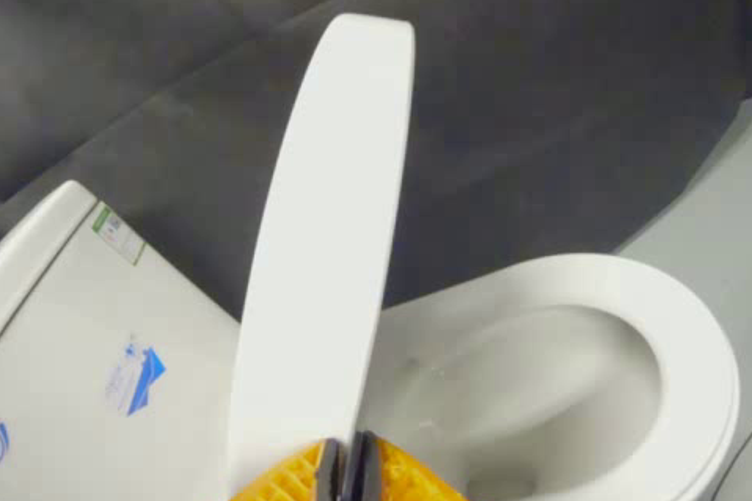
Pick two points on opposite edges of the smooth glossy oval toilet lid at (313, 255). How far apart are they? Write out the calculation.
Real span ≈ 3.3 cm
Opposite edges: (256, 245), (386, 268)
Apparent span = √((386 - 256)² + (268 - 245)²) = 132 px
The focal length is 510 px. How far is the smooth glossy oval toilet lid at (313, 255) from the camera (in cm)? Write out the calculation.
Depth = focal length × real span / apparent span = 510 × 3.3 / 132 = 12.8 cm
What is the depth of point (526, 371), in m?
0.46
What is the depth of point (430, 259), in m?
0.80
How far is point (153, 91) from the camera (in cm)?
58.2
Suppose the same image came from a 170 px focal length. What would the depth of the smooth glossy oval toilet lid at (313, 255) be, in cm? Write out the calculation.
Depth = focal length × real span / apparent span = 170 × 3.3 / 132 = 4.2 cm
